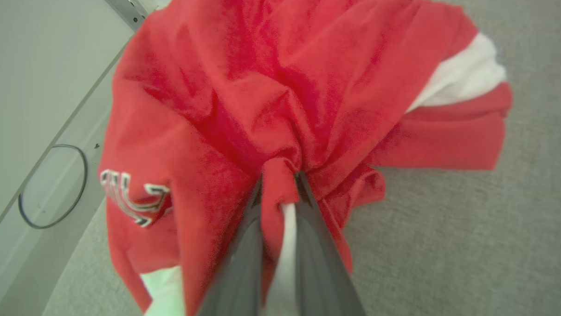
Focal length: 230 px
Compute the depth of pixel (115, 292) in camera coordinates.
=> That's 12.0 centimetres.
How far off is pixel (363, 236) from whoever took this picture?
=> Estimated at 10.3 centimetres.
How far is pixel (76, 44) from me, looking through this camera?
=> Its depth is about 55.1 centimetres.
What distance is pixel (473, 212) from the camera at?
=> The depth is 9.8 centimetres.
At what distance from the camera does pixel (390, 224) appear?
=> About 10.3 centimetres from the camera.
